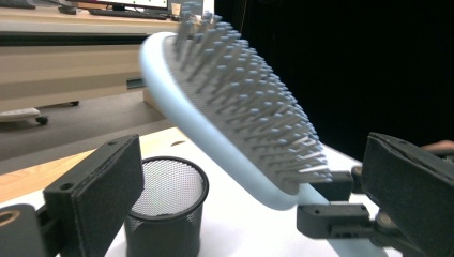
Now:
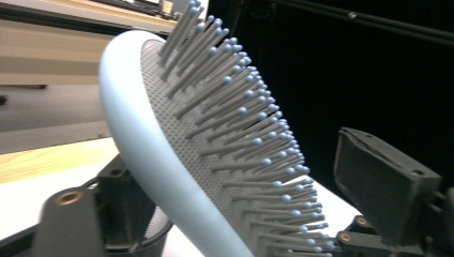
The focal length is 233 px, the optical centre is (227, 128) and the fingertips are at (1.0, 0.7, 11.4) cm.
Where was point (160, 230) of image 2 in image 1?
[196, 201]
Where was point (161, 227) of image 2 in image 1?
[196, 198]
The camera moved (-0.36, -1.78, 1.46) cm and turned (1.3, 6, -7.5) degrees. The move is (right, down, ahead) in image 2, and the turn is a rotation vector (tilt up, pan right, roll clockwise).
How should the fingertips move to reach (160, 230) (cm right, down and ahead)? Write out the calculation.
Same point in image 1: (196, 201)
Lens distortion: small
With the camera's turn undone = (196, 201) rotated by (-1.3, -6, 7.5) degrees = (160, 202)
Parallax in y = 202 - 230 = -28 px
Pixels from centre = 202 - 128 = 74 px
Depth = (focal length · move down - pixels from centre · move ahead) / parallax = (233 · (-1.78) - 74 · 1.46) / (-28) = (-414.74 - 108.04) / (-28) = -522.78 / (-28) = 18.7 cm
Right of the camera = (x - centre x) · depth / focal length = (160 - 227) · 18.7 / 233 = -5.4 cm
Down from the camera = (y - centre y) · depth / focal length = (230 - 128) · 18.7 / 233 = 8.2 cm
From the fingertips = (right, down, depth) - fingertips = (-5.4, 8.2, 18.7) - (1.0, 0.7, 11.4) = (-6.4, 7.5, 7.3) cm
Between the fingers? no
